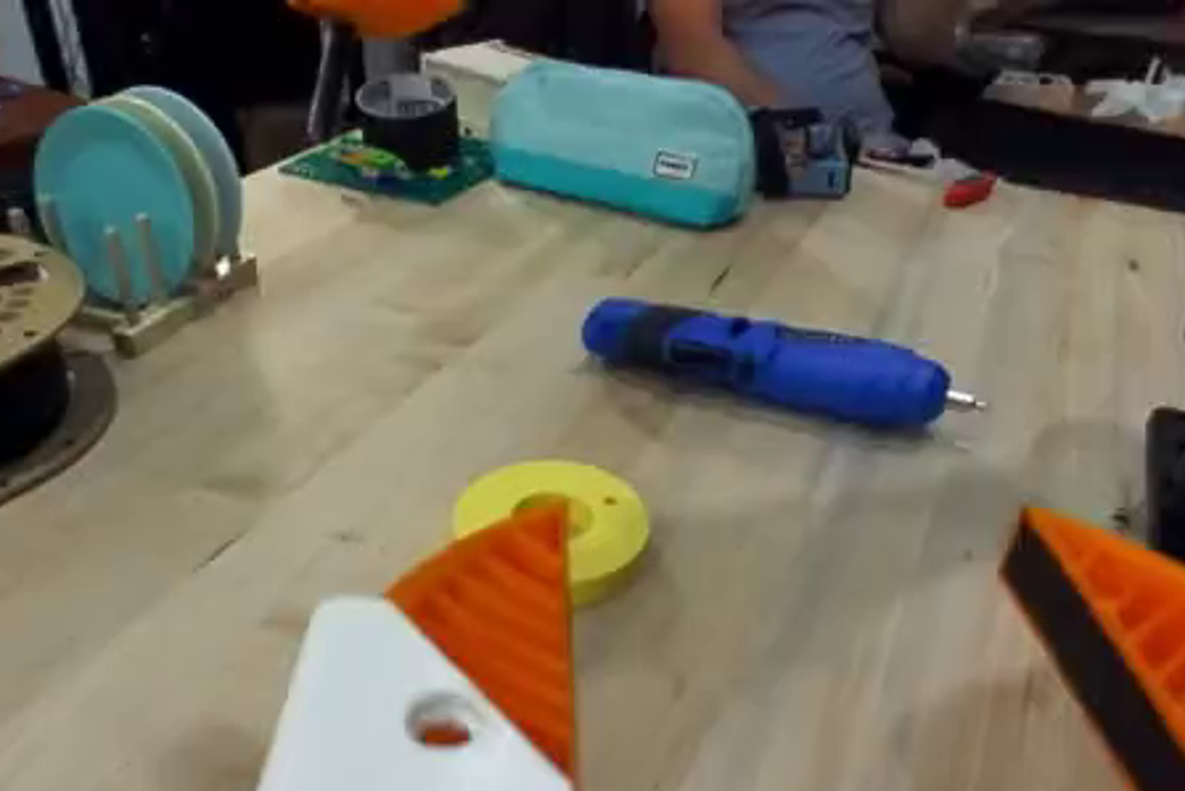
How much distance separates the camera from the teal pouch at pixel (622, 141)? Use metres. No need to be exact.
0.76 metres
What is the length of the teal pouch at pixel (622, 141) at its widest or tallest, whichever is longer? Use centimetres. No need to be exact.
22 centimetres
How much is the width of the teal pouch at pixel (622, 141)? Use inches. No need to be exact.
4 inches
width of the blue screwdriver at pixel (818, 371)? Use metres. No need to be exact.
0.04 metres
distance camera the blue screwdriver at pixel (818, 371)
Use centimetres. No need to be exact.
52 centimetres
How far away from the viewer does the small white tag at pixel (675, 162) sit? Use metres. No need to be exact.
0.75 metres
